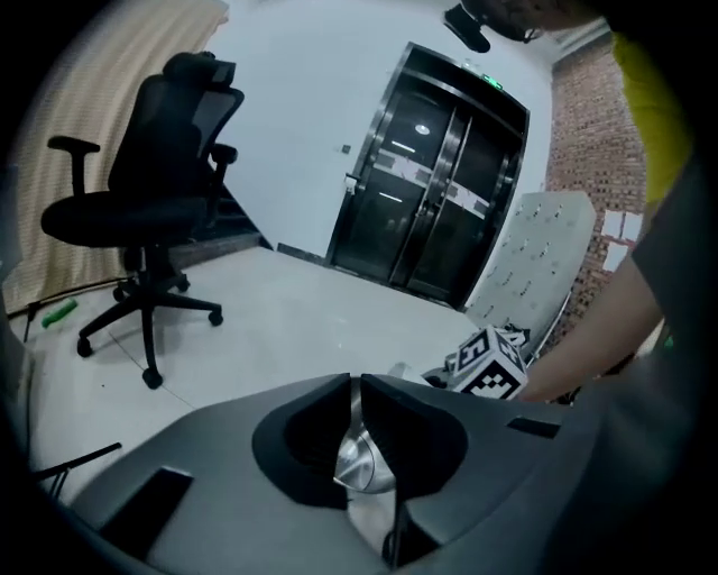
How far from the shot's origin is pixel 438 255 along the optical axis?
2.021 metres

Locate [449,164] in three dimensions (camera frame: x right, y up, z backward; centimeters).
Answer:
(107.8, 149.0, -163.2)

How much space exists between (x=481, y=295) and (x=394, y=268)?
1.180 m

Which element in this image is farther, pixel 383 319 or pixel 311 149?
pixel 311 149

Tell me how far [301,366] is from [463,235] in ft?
7.442

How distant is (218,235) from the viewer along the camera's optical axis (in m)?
1.222

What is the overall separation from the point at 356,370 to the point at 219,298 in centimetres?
83.8

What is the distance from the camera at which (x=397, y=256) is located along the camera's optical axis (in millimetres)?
2038

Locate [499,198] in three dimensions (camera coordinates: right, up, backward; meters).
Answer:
(1.848, 1.188, -1.701)

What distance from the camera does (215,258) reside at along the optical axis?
3.837ft

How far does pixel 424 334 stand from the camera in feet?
4.041

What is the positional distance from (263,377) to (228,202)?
6.620 ft

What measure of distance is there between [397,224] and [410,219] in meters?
0.160

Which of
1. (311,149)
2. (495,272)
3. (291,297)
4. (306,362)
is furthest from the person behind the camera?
(495,272)

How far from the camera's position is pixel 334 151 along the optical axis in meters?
1.482

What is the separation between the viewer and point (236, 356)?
54.6cm

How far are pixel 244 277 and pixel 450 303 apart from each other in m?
2.455

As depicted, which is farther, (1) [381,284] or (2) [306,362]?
(1) [381,284]

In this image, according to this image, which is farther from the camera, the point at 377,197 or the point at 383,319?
the point at 377,197

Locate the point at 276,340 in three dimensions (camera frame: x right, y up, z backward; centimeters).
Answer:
(-37.8, -24.0, -70.9)

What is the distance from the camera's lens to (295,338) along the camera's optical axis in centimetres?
76.8

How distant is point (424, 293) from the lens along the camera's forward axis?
2205mm

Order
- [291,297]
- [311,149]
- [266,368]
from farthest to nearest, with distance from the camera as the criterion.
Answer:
[311,149] > [291,297] > [266,368]
